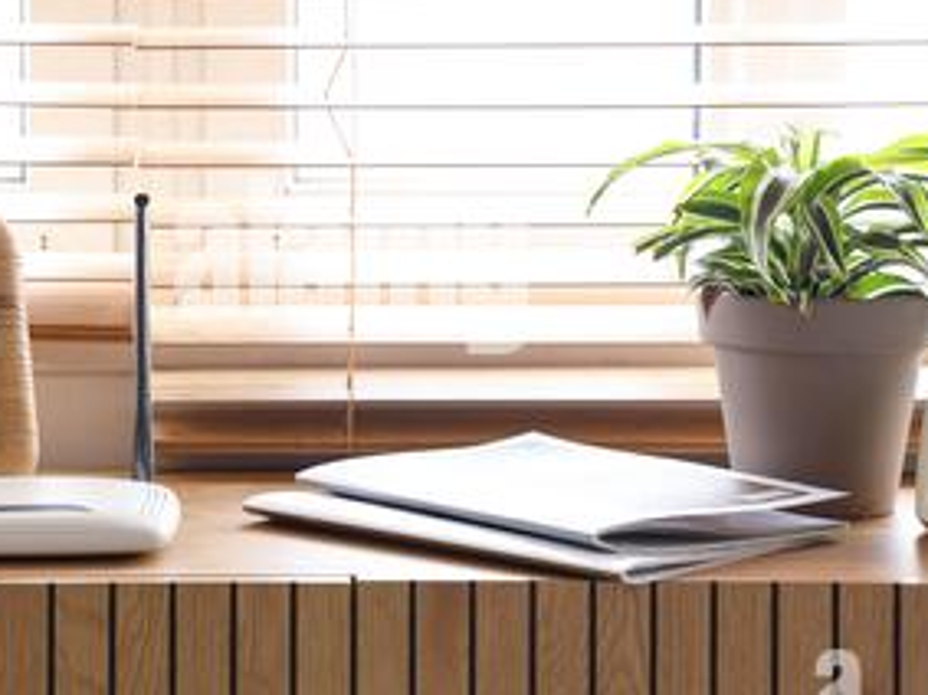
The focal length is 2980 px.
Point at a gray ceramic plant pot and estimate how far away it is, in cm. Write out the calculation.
Pixel: (821, 391)
Opposite edges: (703, 303), (903, 454)
Apparent size = √((903 − 703)² + (454 − 303)²) = 251 px
True size ≈ 15.4 cm
Depth = focal length × true size / apparent size = 2980 × 15.4 / 251 = 182.8 cm
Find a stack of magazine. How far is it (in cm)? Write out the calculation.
Pixel: (559, 506)
Opposite edges: (250, 499), (841, 526)
Apparent size = √((841 − 250)² + (526 − 499)²) = 592 px
True size ≈ 34.5 cm
Depth = focal length × true size / apparent size = 2980 × 34.5 / 592 = 173.7 cm
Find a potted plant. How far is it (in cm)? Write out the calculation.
Pixel: (821, 293)
Opposite edges: (808, 129), (834, 513)
Apparent size = √((834 − 808)² + (513 − 129)²) = 385 px
True size ≈ 23.6 cm
Depth = focal length × true size / apparent size = 2980 × 23.6 / 385 = 182.7 cm
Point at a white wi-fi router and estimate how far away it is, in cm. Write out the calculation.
Pixel: (37, 496)
Opposite edges: (8, 555), (136, 198)
Apparent size = √((136 − 8)² + (555 − 198)²) = 379 px
True size ≈ 21.4 cm
Depth = focal length × true size / apparent size = 2980 × 21.4 / 379 = 168.3 cm
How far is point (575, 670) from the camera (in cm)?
162.7
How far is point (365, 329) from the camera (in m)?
2.061
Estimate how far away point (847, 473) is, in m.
1.830
